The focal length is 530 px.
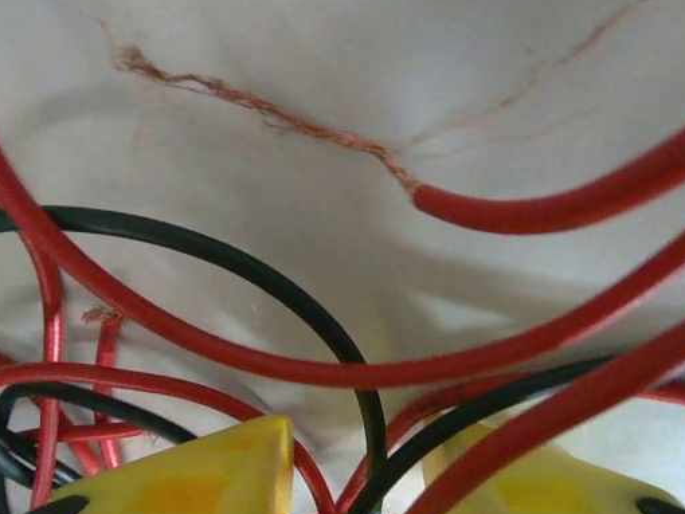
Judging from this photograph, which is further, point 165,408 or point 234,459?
point 165,408

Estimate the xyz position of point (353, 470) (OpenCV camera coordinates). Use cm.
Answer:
(0.2, 4.2, 10.5)

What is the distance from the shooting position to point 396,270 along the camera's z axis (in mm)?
77

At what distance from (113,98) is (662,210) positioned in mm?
76

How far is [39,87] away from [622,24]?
0.079 m

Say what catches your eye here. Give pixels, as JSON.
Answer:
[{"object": "black cable", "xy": [372, 430]}]

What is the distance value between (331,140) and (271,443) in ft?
0.149

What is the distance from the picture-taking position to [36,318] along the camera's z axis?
104mm

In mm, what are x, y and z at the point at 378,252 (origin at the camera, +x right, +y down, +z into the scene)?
(5, -1, 77)

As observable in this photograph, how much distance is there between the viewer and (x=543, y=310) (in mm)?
75

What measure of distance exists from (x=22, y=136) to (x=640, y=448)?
0.109 meters

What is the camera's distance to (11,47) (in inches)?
3.02

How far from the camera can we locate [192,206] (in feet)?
0.267

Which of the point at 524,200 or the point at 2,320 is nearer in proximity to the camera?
the point at 524,200

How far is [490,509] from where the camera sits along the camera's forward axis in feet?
0.205

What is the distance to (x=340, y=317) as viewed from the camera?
84 millimetres

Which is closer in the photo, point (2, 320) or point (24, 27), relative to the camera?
point (24, 27)

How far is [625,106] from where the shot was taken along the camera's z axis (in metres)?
0.060
